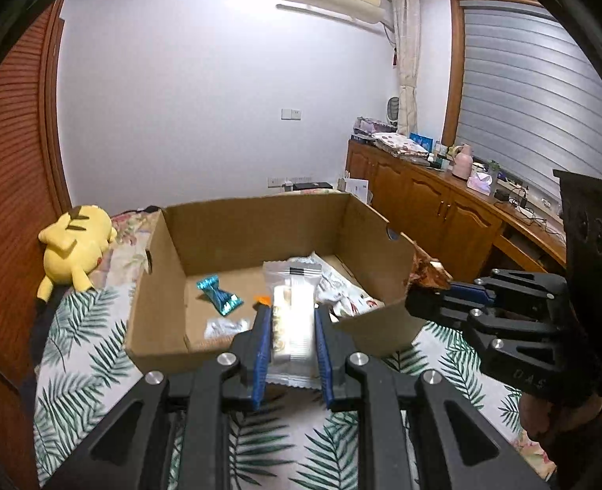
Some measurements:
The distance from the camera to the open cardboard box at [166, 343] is 19.5 centimetres.
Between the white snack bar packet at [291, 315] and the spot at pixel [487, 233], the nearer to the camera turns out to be the white snack bar packet at [291, 315].
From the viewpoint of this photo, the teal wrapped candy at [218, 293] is 32.2 centimetres away.
